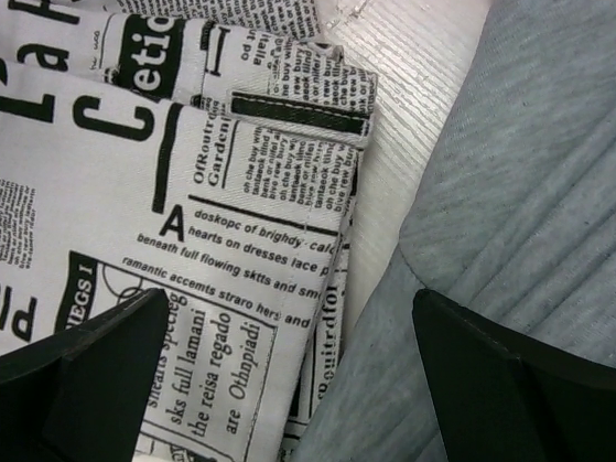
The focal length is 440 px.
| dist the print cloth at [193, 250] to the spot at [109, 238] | 39 mm |
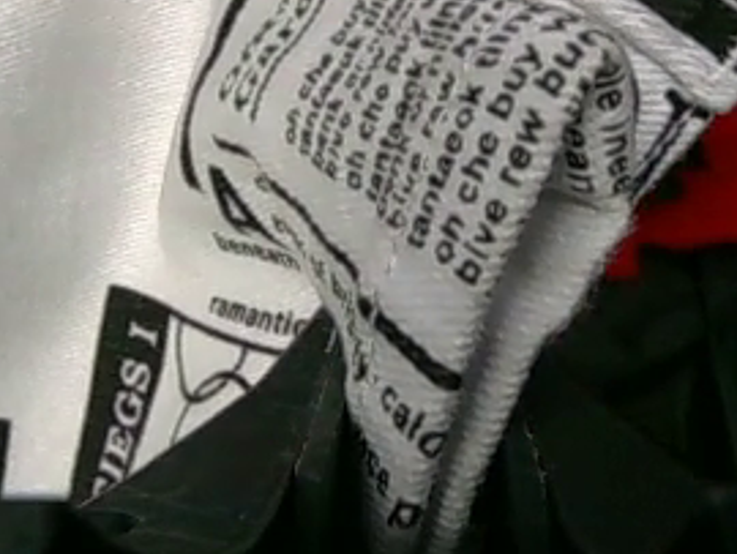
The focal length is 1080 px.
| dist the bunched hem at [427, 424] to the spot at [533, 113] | 29 mm |
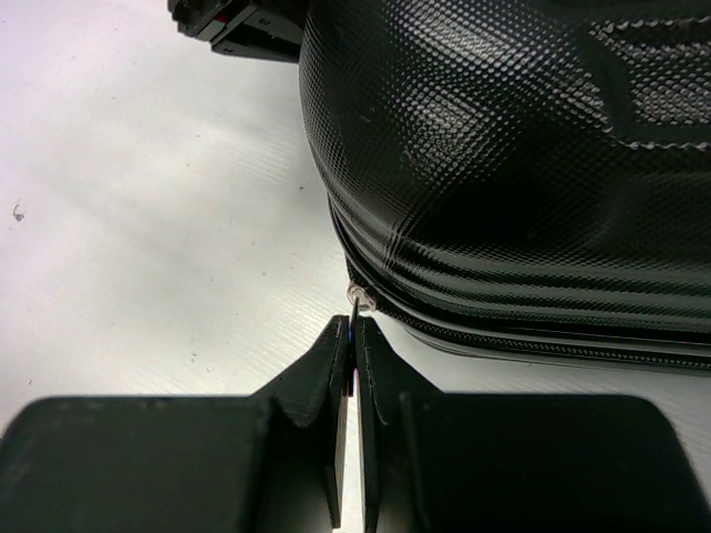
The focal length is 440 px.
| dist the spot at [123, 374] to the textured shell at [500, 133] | 303 mm |
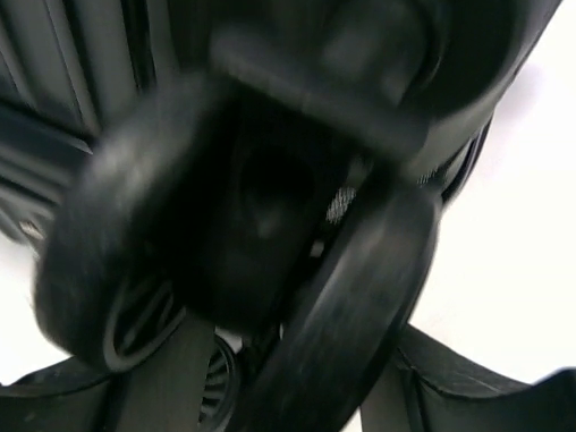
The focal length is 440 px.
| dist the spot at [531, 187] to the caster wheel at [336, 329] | 331 mm |
